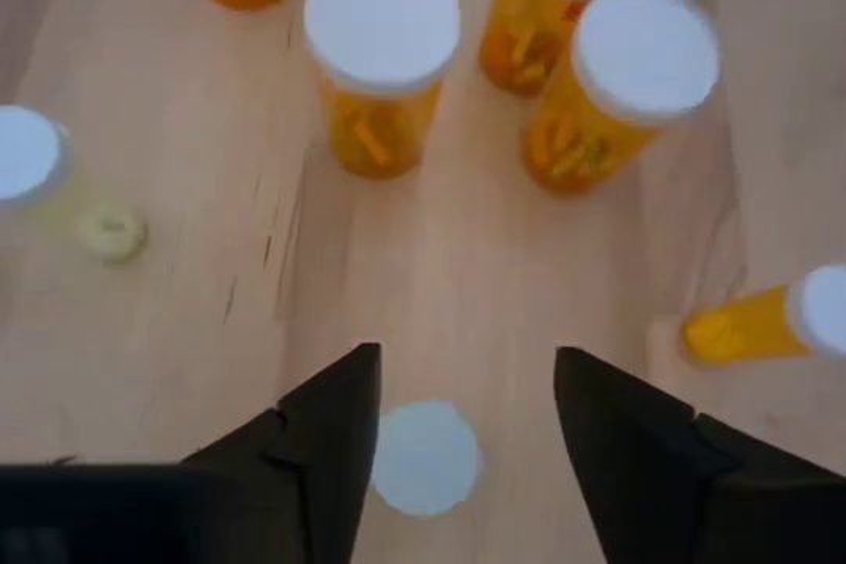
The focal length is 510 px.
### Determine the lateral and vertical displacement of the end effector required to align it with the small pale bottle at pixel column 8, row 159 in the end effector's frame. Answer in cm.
It's 11.5 cm left and 4.2 cm up.

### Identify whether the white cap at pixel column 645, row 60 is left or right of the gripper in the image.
Right.

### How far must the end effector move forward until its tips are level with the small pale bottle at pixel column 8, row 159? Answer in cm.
3.2 cm.

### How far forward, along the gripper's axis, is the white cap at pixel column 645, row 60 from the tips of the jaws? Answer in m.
Around 0.069 m to go.

